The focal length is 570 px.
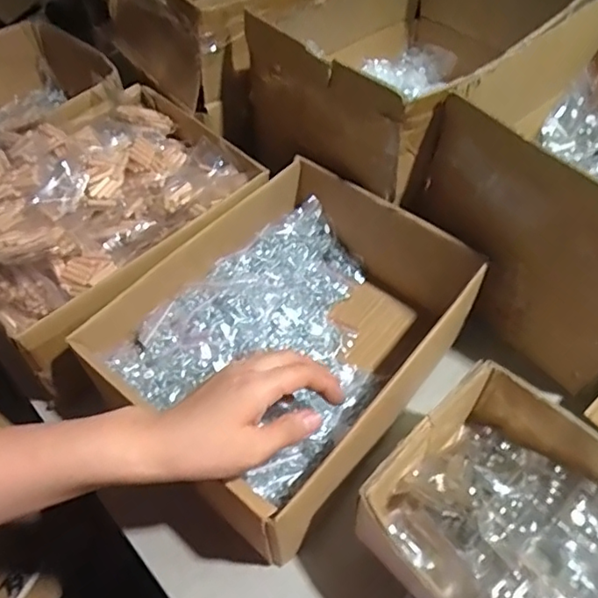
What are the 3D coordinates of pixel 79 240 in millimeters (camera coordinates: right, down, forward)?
(-218, -58, 564)

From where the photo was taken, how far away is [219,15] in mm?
593

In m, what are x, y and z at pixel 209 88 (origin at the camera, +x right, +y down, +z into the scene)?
(-0.104, -0.244, 0.650)

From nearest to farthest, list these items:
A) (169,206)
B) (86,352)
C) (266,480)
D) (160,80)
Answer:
(266,480) → (86,352) → (169,206) → (160,80)

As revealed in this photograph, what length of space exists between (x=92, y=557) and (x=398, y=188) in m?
0.604

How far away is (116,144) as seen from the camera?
0.626 meters

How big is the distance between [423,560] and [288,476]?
121 mm

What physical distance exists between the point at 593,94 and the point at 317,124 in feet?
1.195

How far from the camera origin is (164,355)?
53.6 centimetres

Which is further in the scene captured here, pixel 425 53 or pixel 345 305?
pixel 425 53

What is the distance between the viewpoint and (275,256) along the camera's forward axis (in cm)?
62.2

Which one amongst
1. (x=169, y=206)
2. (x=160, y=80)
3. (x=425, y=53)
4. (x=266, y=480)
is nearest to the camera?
(x=266, y=480)

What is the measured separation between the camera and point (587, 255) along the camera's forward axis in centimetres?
48.5

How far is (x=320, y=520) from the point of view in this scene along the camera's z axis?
0.519 m

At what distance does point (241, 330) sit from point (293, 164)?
7.64 inches

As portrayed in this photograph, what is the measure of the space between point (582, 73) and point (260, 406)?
0.574m

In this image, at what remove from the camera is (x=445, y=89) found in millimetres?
491

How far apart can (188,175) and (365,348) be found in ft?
0.885

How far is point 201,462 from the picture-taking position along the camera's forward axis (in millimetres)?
390

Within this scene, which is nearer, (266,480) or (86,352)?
(266,480)

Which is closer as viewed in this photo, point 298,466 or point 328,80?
point 298,466

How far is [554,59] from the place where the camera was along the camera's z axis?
1.991 feet

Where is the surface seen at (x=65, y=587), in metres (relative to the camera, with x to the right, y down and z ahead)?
(-0.296, 0.365, 0.740)
